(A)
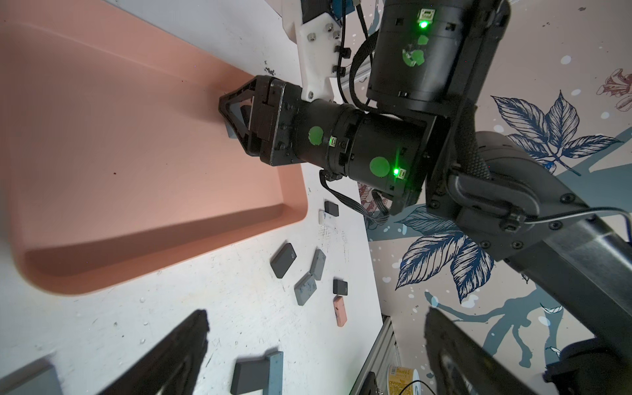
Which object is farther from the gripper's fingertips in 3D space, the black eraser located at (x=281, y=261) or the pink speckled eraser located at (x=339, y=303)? pink speckled eraser
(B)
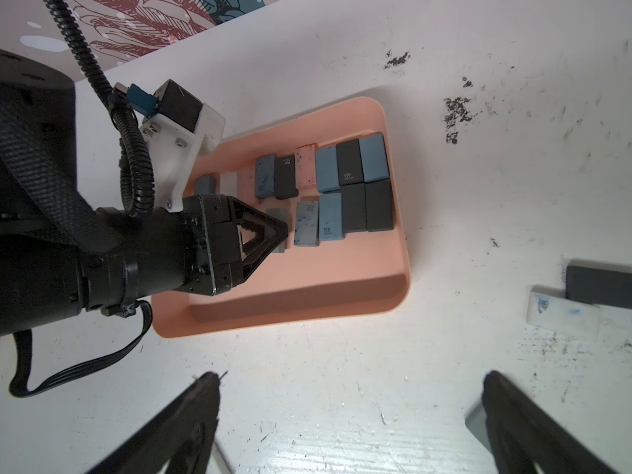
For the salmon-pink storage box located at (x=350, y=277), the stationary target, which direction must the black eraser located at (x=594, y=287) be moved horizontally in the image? left
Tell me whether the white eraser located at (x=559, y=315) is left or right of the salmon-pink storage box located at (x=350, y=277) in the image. right
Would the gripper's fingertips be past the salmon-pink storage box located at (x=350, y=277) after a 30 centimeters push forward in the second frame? yes
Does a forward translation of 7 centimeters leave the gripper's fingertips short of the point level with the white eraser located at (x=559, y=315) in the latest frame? yes
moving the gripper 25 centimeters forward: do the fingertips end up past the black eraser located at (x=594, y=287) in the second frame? yes
